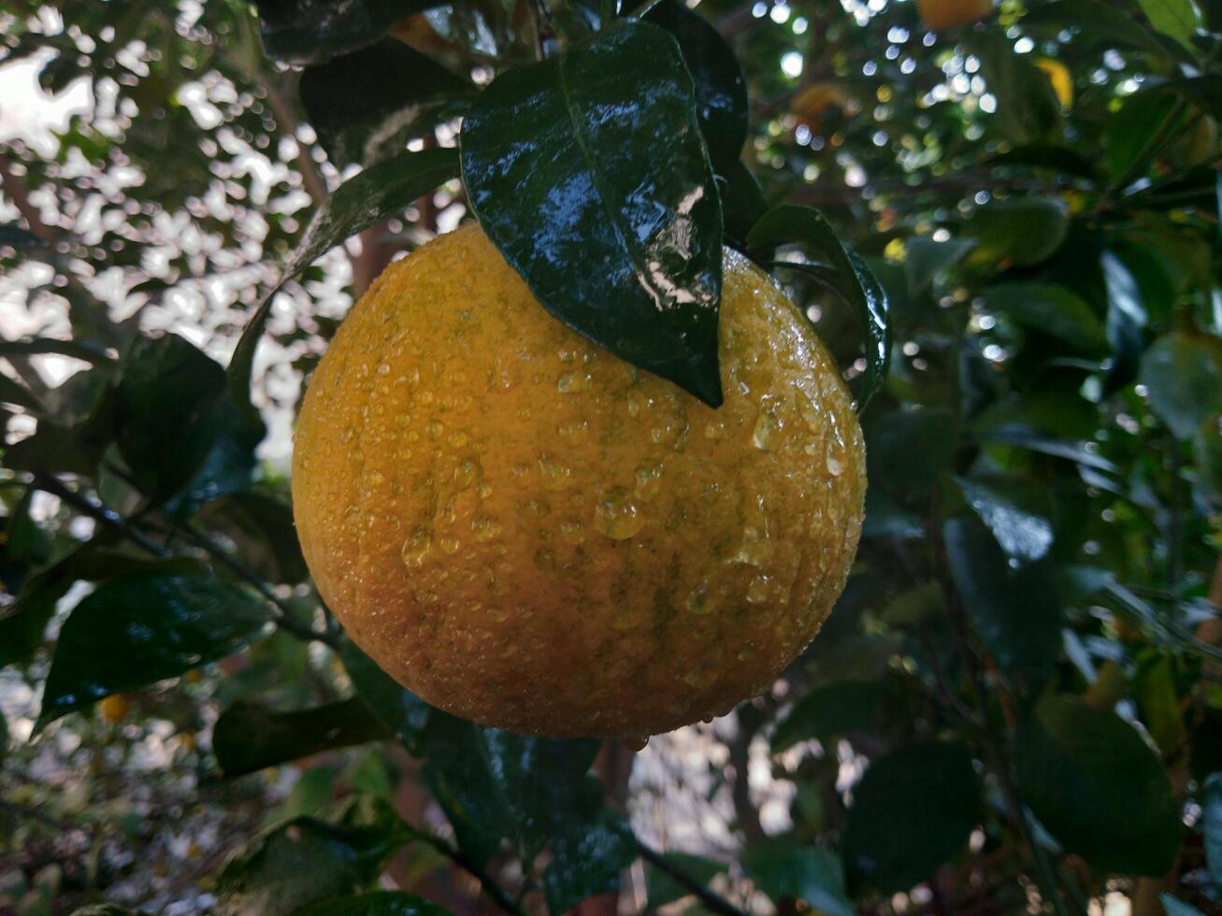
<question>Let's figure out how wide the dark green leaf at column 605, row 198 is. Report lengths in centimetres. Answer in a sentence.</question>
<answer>It measures about 3.3 cm.</answer>
